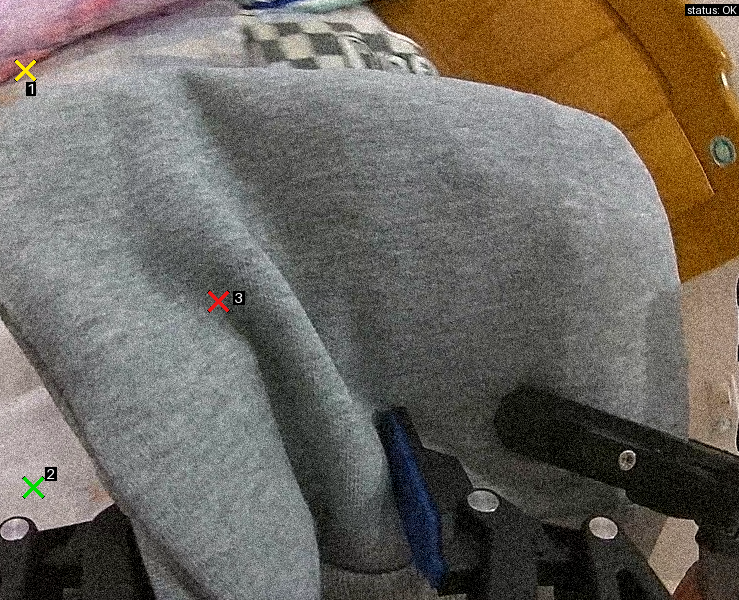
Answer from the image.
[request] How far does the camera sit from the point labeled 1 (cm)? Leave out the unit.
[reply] 41.5
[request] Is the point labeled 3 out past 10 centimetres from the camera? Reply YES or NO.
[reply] NO
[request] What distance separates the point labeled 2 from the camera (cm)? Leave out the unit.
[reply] 30.5
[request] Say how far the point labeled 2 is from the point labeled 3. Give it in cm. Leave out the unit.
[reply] 43.3
